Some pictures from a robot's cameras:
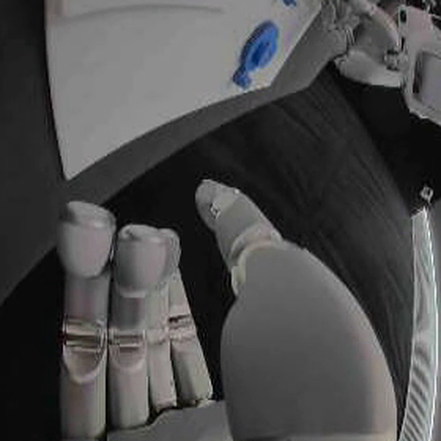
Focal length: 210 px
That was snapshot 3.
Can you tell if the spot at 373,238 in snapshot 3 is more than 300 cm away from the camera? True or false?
false

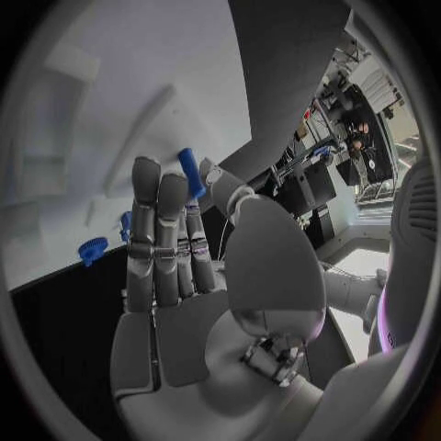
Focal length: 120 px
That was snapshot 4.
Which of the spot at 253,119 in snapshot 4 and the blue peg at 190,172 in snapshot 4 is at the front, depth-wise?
the blue peg at 190,172 in snapshot 4

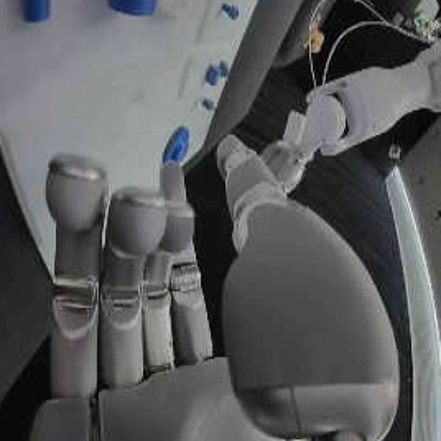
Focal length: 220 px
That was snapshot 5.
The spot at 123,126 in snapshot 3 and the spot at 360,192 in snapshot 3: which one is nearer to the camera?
the spot at 123,126 in snapshot 3

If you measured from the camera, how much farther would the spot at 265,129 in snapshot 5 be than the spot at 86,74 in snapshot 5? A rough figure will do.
approximately 146 cm

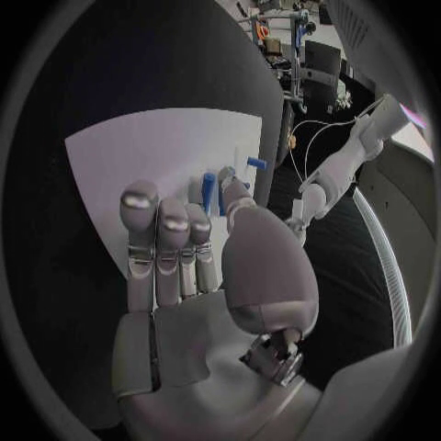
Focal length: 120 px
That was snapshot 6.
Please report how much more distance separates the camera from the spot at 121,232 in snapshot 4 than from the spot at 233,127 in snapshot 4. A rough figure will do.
approximately 4 cm

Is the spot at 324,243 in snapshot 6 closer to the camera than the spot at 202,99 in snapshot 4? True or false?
false

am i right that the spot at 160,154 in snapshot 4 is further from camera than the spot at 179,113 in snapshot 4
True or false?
true

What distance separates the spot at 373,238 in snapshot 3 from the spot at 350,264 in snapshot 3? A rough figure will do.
approximately 48 cm

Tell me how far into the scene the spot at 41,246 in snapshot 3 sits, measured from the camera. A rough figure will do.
approximately 19 cm

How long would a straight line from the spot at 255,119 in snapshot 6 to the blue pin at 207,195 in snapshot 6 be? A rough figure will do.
approximately 22 cm

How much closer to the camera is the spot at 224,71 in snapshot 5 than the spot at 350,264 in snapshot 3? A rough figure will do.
71 cm

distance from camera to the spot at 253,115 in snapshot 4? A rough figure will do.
approximately 14 cm

